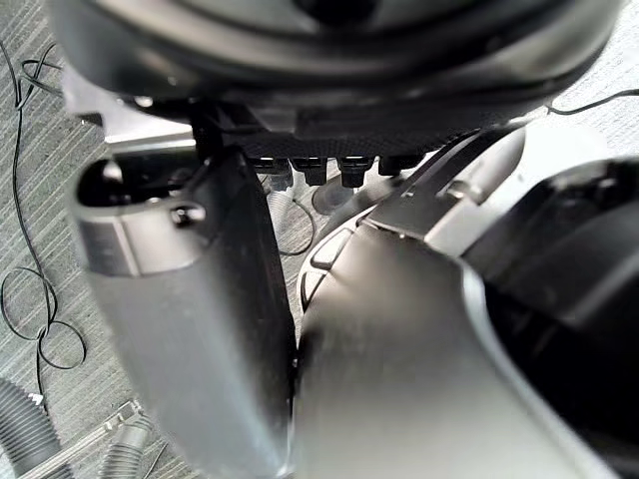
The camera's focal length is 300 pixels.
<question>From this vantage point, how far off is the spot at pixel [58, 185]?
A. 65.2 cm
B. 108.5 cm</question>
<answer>A.</answer>
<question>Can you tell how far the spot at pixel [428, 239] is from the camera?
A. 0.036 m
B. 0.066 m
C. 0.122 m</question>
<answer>B.</answer>
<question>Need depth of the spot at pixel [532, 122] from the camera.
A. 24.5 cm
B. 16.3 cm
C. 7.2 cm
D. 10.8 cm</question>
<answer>C.</answer>
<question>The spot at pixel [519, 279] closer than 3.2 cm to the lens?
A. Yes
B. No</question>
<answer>B.</answer>
